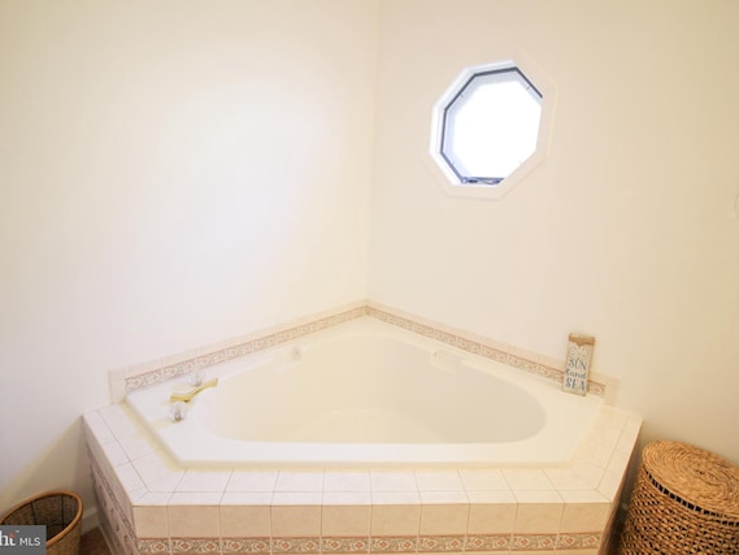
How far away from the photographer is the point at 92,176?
4.34ft

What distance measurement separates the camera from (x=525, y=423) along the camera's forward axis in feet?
5.49

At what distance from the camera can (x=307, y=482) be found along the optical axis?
45.6 inches

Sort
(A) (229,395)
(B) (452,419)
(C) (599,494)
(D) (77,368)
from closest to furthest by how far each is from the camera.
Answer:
(C) (599,494), (D) (77,368), (A) (229,395), (B) (452,419)

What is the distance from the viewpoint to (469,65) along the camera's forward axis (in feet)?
5.81

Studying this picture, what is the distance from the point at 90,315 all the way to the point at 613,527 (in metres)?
2.22

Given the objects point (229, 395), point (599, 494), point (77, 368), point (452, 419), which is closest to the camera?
point (599, 494)

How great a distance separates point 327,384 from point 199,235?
1036mm

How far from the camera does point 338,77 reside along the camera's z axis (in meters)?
1.97

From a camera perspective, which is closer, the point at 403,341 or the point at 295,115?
the point at 295,115

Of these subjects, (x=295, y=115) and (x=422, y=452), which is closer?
(x=422, y=452)

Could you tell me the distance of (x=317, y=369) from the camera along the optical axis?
2.06m

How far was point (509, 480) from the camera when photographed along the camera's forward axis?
121cm

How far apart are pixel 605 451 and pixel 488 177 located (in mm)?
1270

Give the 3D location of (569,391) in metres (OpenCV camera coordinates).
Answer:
(0.87, 0.49, 1.66)

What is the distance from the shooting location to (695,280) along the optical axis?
4.47ft

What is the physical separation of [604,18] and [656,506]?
1.70 m

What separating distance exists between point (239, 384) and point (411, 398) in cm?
94

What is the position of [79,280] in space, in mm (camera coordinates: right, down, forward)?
(-1021, 9, 1357)

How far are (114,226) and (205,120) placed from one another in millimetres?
540

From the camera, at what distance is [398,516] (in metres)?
1.11

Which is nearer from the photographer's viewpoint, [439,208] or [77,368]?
[77,368]

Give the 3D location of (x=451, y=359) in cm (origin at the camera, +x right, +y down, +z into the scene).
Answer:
(43, 43, 200)
